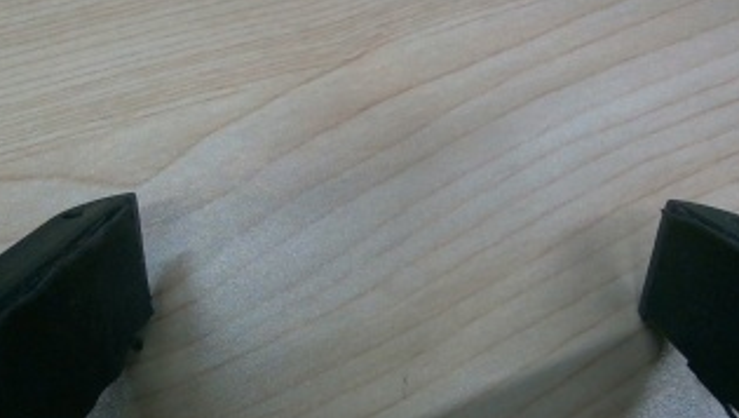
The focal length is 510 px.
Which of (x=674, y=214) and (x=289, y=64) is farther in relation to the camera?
(x=289, y=64)

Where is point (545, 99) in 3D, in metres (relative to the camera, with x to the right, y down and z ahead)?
(0.048, -0.030, 0.141)

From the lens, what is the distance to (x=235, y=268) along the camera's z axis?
119 millimetres

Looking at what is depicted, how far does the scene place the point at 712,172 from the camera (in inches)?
5.43

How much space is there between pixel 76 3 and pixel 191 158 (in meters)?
0.063

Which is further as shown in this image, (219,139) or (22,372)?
(219,139)

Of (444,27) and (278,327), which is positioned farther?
(444,27)

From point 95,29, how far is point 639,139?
0.154 m

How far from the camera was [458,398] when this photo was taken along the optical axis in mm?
113

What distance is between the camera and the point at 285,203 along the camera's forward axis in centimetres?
12.5

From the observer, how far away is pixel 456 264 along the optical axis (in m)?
0.123

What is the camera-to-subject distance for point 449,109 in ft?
0.451

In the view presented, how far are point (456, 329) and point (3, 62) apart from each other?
0.139 metres

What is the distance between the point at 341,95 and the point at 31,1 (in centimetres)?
9.5

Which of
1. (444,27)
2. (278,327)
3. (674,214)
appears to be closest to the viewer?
(674,214)

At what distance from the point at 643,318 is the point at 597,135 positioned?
49mm

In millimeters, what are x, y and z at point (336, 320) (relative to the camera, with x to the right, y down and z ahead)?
(-8, 26, 117)

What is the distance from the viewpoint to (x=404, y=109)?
136 mm

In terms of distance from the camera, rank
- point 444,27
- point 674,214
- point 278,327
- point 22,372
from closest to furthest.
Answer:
1. point 22,372
2. point 674,214
3. point 278,327
4. point 444,27

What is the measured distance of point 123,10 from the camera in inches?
5.58

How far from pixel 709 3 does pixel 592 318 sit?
109 mm

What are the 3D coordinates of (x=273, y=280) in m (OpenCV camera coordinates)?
(-0.023, 0.017, 0.118)

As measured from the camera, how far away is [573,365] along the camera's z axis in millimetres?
118
